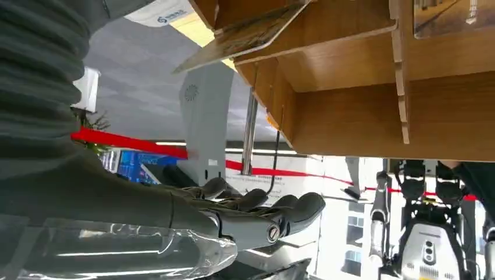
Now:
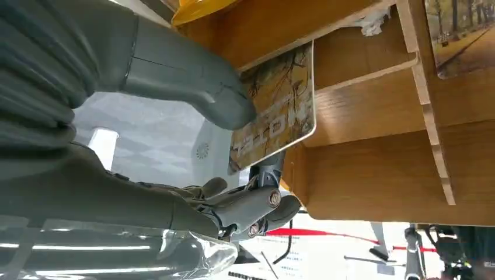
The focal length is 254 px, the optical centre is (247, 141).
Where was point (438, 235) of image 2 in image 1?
[405, 177]
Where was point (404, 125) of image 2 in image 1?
[381, 76]
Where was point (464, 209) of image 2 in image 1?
[417, 147]
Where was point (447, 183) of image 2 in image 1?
[406, 126]
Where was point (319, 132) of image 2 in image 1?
[307, 78]
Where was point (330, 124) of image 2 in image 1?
[319, 72]
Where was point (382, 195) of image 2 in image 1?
[355, 135]
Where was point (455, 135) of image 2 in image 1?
[420, 87]
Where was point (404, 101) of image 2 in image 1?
[383, 55]
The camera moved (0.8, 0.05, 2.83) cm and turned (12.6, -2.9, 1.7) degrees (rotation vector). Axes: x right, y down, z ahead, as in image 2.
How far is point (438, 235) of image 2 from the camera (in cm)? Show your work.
In image 1: (405, 177)
Lens distortion: small
Without the rotation = (405, 177) rotated by (-12.6, 2.9, -1.7) degrees = (435, 234)
Shift in x = 435 − 438 = -3 px, too small to triangulate
Depth by eye ≈ 149.4 cm
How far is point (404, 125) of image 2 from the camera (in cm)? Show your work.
In image 1: (381, 76)
Lens distortion: small
Without the rotation = (381, 76) rotated by (-12.6, 2.9, -1.7) degrees = (392, 128)
Shift in x = 392 − 404 = -12 px
Pixels from centre = 392 − 247 = 145 px
Depth = (focal length × move right − pixels from centre × move ahead) / shift = (254 × 0.8 − 145 × 2.83) / (-12) = (203.2 − 410.35) / (-12) = -207.15 / (-12) = 17.3 cm
